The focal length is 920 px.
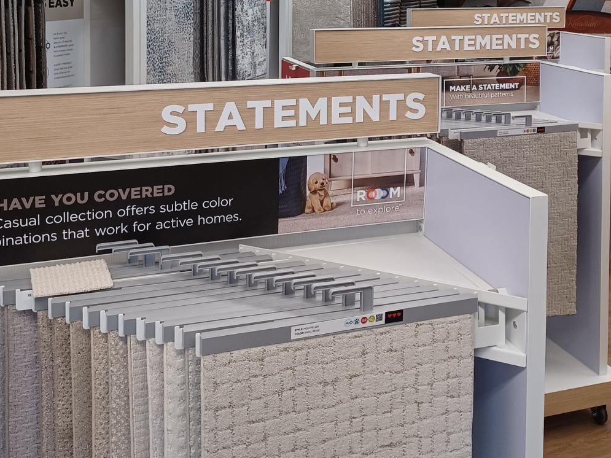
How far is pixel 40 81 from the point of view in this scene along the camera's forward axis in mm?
3550

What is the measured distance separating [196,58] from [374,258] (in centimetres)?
267

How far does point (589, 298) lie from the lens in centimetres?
362

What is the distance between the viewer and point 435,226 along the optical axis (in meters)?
2.38

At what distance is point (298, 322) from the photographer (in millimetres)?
1724

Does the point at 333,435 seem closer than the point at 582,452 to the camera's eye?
Yes

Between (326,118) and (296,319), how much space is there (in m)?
0.68

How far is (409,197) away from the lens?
2412 millimetres

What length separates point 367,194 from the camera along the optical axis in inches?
92.7

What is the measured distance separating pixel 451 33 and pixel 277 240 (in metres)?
1.80

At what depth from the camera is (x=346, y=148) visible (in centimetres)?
230

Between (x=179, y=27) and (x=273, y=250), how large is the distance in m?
2.52

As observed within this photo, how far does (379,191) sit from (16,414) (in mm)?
1028

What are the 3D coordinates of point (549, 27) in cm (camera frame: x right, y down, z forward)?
(118, -98, 438)

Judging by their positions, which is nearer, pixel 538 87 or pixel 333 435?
pixel 333 435

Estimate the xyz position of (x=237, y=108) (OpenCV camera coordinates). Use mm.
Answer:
(-158, -278, 2131)

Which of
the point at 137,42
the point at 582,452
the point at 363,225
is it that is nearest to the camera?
the point at 363,225

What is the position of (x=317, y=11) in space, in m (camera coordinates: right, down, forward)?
(0.08, -1.40, 5.90)

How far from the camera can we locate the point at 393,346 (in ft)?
5.97

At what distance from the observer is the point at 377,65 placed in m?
3.84

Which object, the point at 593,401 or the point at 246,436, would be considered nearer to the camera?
the point at 246,436

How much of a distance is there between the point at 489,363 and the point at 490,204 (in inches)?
14.3

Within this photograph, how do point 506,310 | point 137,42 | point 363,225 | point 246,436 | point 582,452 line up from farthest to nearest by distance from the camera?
point 137,42
point 582,452
point 363,225
point 506,310
point 246,436
